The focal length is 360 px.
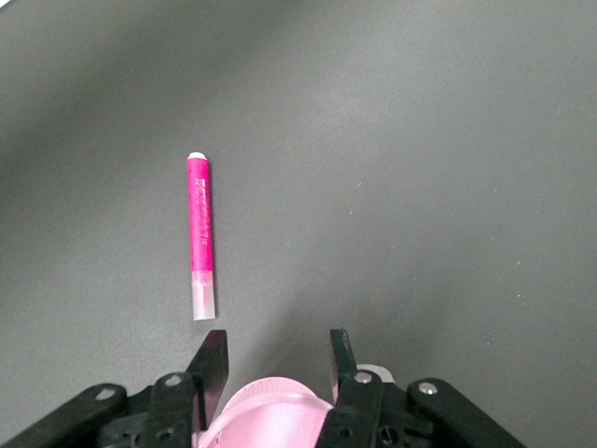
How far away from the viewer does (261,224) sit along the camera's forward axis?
0.959 ft

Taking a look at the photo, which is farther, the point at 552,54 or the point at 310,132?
the point at 552,54

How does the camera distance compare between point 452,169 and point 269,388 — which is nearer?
point 269,388

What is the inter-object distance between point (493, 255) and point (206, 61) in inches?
12.10

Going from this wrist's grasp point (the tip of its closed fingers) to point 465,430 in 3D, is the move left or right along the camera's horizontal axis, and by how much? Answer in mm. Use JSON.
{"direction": "right", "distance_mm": 52}

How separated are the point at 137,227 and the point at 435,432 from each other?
25.3 centimetres

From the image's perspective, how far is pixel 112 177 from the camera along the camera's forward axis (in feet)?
0.953

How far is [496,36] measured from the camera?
374mm

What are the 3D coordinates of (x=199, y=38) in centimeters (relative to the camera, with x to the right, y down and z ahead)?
(-9.6, -17.7, 33.6)

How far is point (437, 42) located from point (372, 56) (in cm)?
7.3

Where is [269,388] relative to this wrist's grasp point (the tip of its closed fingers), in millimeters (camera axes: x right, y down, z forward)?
(-11, 44, 74)

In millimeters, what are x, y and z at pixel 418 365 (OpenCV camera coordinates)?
(89, 104, 273)

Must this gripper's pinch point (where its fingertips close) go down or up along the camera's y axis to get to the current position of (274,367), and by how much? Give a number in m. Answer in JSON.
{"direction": "down", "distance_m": 0.039}

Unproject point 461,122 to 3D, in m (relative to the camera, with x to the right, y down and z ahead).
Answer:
(0.151, -0.099, 0.340)

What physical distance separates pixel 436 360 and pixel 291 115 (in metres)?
0.236

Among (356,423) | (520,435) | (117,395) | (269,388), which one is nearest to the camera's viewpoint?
(356,423)

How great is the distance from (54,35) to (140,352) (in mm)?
291

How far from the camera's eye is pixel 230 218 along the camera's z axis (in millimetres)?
291

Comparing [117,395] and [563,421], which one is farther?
[563,421]

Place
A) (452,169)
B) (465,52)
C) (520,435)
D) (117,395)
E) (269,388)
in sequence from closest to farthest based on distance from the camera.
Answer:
1. (117,395)
2. (269,388)
3. (520,435)
4. (452,169)
5. (465,52)

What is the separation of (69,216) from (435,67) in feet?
1.163

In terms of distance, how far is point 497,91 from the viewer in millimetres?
355

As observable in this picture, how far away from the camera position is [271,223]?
0.962ft

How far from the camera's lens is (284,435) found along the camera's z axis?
0.185 metres

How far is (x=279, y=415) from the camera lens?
0.599 ft

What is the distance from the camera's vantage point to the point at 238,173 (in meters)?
0.302

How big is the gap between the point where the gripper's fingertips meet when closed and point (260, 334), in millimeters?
107
